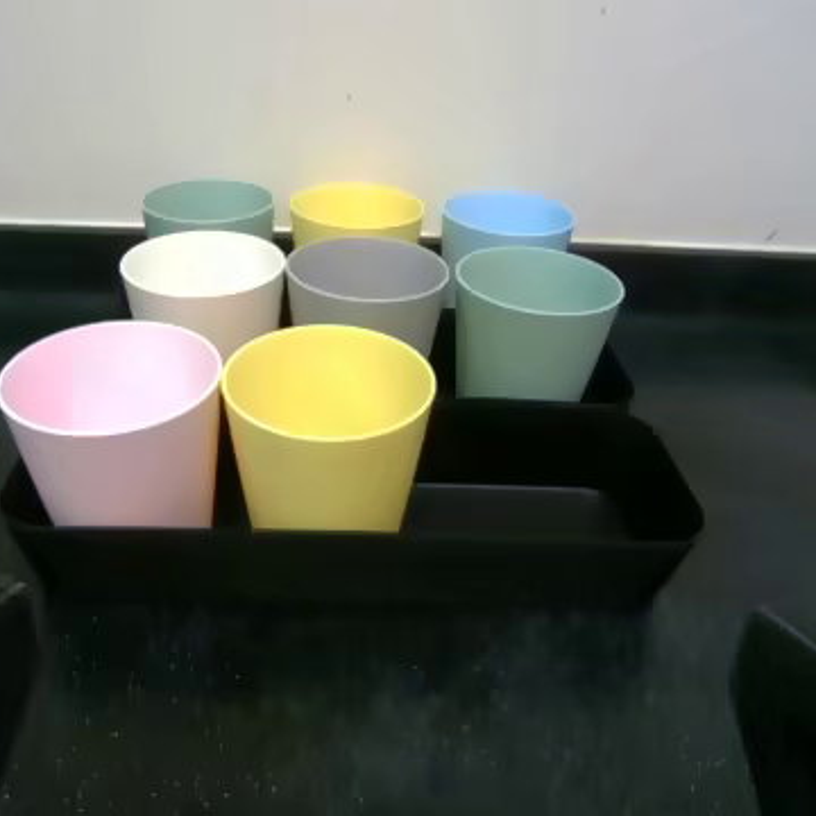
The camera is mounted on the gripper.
Is the yellow cup at (329, 386) found on the right side of the jaws from the camera's view? Write 1 for yes and 0 for no.
0
What is the fingertip distance to the mint cup at (527, 284), in m? Round it. Digits only.
0.30
I need the approach-axis distance from the fingertips to the pink cup at (107, 386). [m] Round it. Digits only.
0.19
In this image, is the black tray at (551, 520) less than 0.5 metres from the tips of the fingers? Write 1 for yes and 0 for no.
1
In this wrist-cam shot, is the pink cup at (107, 386) on the left or the right side of the fingers?
left
how far in front of the tool tip is the yellow cup at (329, 386), along the approach
[m] Round it. Digits only.
0.20
